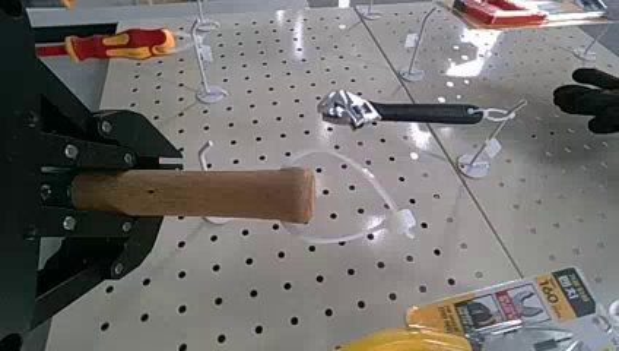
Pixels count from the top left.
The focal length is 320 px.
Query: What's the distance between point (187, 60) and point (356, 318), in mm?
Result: 400 mm
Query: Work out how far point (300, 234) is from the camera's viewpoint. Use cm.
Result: 30.0 cm
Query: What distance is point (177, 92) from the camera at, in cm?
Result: 40.6 cm
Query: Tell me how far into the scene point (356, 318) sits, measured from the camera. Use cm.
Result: 26.0 cm
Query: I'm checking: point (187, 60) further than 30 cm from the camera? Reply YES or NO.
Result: YES
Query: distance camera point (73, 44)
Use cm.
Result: 30.8 cm
